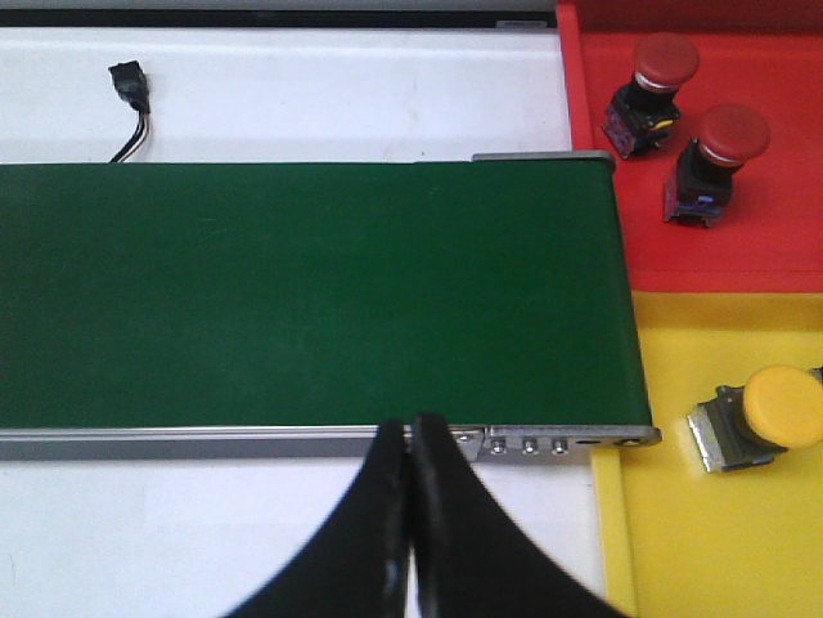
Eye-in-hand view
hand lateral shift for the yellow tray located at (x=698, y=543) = Right 147 millimeters
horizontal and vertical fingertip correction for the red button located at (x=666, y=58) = Right 146 millimeters and up 69 millimeters
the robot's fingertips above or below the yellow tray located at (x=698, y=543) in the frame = Above
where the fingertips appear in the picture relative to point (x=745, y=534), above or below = Above
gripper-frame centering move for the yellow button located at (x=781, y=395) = Right 163 millimeters and down 72 millimeters
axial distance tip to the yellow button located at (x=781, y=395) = 156 millimeters
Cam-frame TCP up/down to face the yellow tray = Down
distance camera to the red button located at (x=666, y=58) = 372 millimeters
